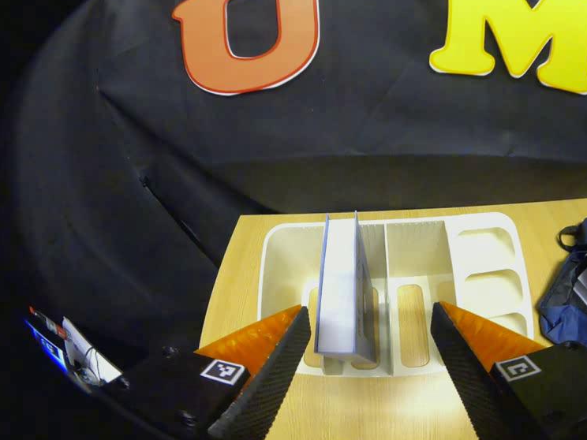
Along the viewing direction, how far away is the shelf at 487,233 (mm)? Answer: roughly 245mm
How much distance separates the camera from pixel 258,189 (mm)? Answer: roughly 565mm
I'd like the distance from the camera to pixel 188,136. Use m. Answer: roughly 0.471m
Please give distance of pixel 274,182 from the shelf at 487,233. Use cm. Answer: roughly 41.5cm
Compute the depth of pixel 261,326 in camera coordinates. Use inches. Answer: roughly 5.0in
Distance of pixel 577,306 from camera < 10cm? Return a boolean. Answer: false
